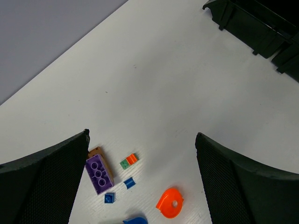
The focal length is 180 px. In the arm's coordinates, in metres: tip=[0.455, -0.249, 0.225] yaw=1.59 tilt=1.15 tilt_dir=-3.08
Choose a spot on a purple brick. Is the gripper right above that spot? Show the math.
Purple brick: pixel (99, 174)
Going straight down, the gripper lands at: (157, 151)
Offset right in the picture ≈ -0.102 m
Offset up in the picture ≈ -0.043 m
Picture right, in the arm's axes = (cos(yaw), sin(yaw)) = (cos(1.59), sin(1.59)) = (-0.019, 1.000)
Picture up, in the arm's axes = (-sin(yaw), cos(yaw)) = (-1.000, -0.019)
Move = offset right × picture right + offset up × picture up = -0.102 × (-0.019, 1.000) + (-0.043) × (-1.000, -0.019) = (0.045, -0.101) m
Target = tip + move = (0.455, -0.249) + (0.045, -0.101) = (0.500, -0.350) m
Length of the move = √(0.045² + (-0.101)²) = 0.111 m
Lined up (within 0.02 m)? 0.111 ≥ 0.02, so no
